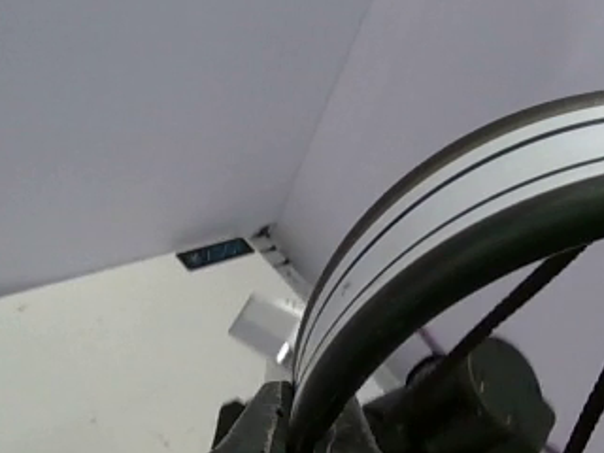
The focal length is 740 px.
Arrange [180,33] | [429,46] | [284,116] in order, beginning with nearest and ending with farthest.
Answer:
[180,33], [429,46], [284,116]

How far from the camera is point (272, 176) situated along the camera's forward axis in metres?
0.982

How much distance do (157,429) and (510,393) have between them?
0.453 m

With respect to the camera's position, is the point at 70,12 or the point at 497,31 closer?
the point at 70,12

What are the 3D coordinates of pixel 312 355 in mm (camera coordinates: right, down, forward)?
(2, 21, 117)

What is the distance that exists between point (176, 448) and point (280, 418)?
2.106ft

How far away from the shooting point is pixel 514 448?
1.192ft

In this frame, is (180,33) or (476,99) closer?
(180,33)

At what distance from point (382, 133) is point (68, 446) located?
49.8 centimetres

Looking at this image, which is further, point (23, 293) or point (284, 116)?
point (284, 116)

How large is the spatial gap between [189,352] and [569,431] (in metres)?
0.432

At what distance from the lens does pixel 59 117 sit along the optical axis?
2.310ft

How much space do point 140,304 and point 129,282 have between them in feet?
0.119

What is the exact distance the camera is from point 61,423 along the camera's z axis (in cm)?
70.2

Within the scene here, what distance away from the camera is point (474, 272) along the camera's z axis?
0.319 ft

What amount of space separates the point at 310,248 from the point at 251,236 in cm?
8.3

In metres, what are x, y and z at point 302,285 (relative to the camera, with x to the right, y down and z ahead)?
(0.002, 0.081, 0.996)

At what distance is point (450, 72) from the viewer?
82.4 cm

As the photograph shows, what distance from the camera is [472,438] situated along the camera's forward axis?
0.365 metres

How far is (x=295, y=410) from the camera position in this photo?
4.52 inches

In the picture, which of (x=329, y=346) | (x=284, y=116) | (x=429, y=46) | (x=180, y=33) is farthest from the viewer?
(x=284, y=116)

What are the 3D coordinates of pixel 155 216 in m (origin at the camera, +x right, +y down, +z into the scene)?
(-0.170, -0.010, 0.882)

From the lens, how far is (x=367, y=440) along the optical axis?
10.9cm
